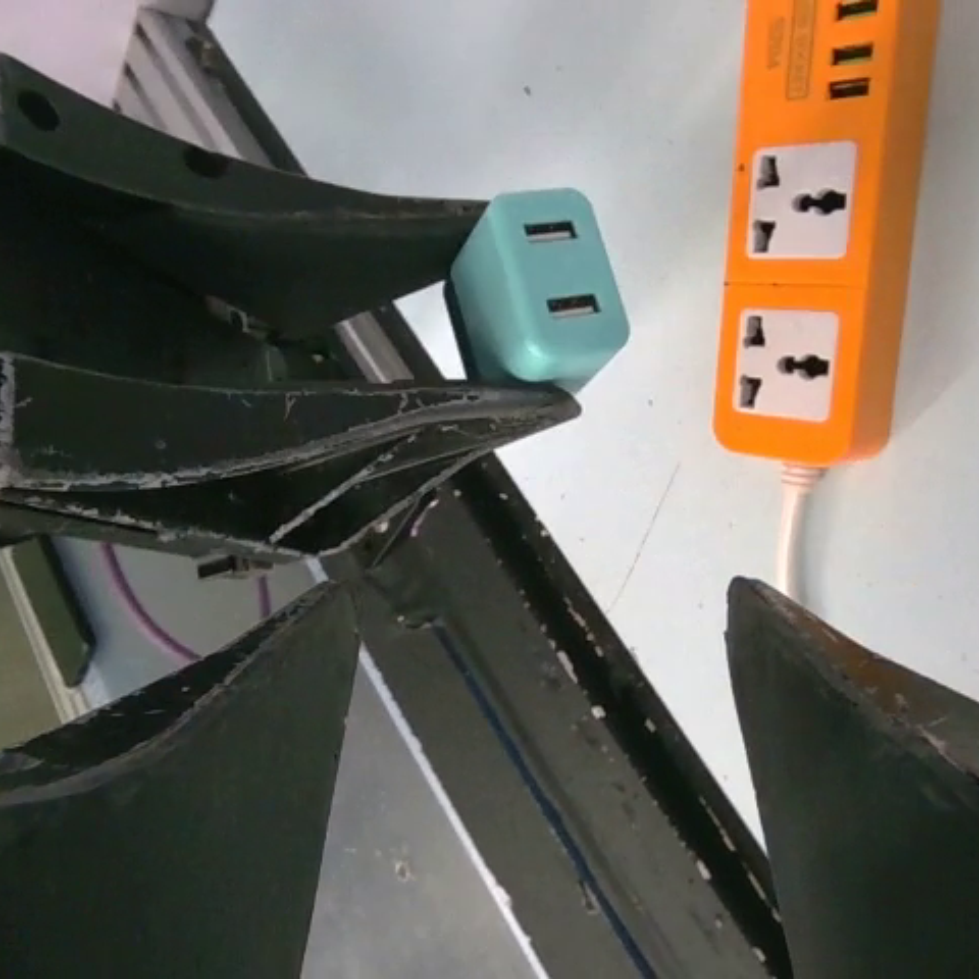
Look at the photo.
If every pixel's x is replaced by image width minus x, does the orange power strip near [839, 56] then sit to the right or left of the teal plug near [539, 315]? Return JSON.
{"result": "left"}
To line the teal plug near [539, 315] up horizontally with the orange power strip near [839, 56] in the image, which way should it not slide, left or right? Return JSON.
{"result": "left"}
